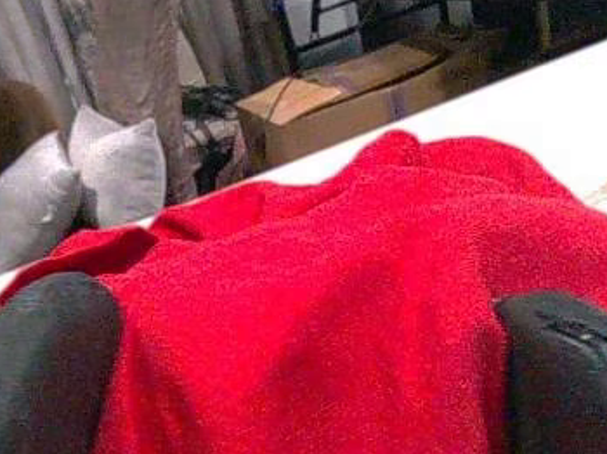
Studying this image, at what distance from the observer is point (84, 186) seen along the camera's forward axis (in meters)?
1.16

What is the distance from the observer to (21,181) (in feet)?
3.82

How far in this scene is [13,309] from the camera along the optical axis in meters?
0.08

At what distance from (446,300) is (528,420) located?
0.02m

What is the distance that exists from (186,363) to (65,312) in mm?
18

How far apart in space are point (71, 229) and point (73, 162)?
14.5 centimetres

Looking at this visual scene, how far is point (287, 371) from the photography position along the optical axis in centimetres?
9.3

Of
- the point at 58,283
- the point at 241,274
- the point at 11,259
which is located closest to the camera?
the point at 58,283

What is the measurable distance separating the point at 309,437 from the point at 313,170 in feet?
1.64

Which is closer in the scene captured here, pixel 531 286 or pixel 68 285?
pixel 68 285

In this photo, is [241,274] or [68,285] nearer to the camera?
[68,285]

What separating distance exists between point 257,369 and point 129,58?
1226 millimetres

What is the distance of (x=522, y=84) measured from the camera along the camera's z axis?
2.211ft

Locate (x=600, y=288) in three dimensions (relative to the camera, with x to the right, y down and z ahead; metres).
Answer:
(0.047, 0.010, 0.116)

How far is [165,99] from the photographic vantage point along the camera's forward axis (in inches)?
47.32

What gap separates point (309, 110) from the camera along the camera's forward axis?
4.226 ft

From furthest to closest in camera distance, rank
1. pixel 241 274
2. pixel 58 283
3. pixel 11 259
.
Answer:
pixel 11 259 > pixel 241 274 > pixel 58 283

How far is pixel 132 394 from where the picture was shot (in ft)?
0.30

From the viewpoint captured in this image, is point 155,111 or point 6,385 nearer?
point 6,385

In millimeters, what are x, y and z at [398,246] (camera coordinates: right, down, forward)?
(13, 3, 102)

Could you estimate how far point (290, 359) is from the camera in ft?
0.31

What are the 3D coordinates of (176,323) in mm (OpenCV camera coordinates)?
(-19, 14, 100)
